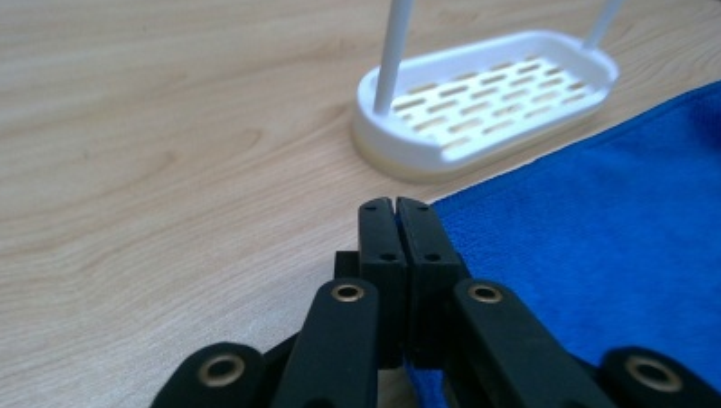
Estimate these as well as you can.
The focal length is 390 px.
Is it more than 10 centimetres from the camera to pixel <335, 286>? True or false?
False.

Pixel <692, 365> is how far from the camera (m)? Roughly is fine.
Around 0.13 metres.

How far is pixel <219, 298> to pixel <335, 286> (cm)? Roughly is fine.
Around 8 centimetres.

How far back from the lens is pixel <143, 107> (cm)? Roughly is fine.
Around 20 centimetres.

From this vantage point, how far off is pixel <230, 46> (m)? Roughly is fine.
Around 0.24 metres.

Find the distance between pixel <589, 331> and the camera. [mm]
Around 133 millimetres.

